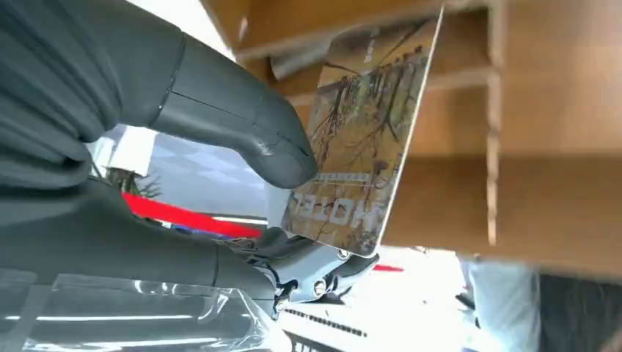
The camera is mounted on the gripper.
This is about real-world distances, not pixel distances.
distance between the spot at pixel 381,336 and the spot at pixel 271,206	3.80 metres.
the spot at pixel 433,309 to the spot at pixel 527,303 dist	4.13 metres.
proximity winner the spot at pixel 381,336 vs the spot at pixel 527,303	The spot at pixel 527,303.
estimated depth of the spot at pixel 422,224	0.23 metres.
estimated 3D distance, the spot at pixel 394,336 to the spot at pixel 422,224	4.64 metres.
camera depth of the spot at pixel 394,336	4.24 metres.
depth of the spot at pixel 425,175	0.24 metres.
